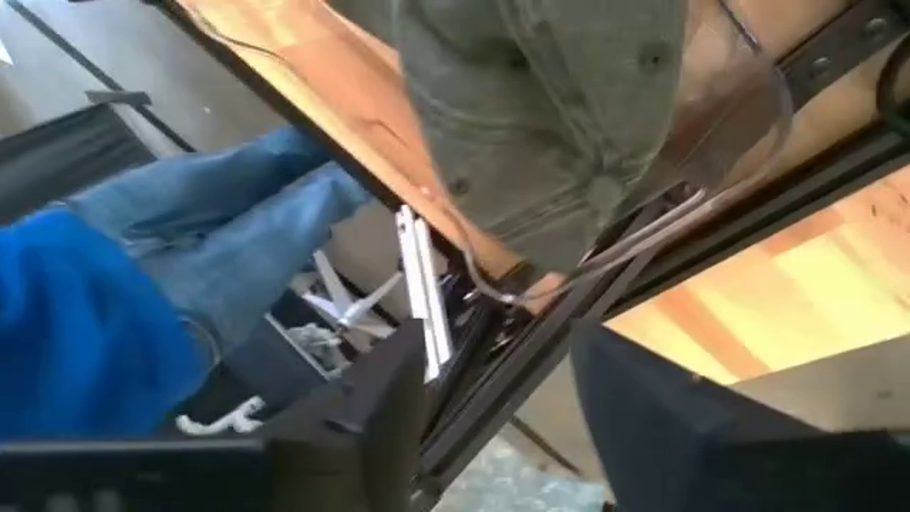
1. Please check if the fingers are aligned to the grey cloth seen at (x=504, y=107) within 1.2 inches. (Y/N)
N
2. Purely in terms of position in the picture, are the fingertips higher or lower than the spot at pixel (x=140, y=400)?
higher
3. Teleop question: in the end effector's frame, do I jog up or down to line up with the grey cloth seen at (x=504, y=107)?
up
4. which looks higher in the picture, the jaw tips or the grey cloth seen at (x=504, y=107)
the grey cloth seen at (x=504, y=107)
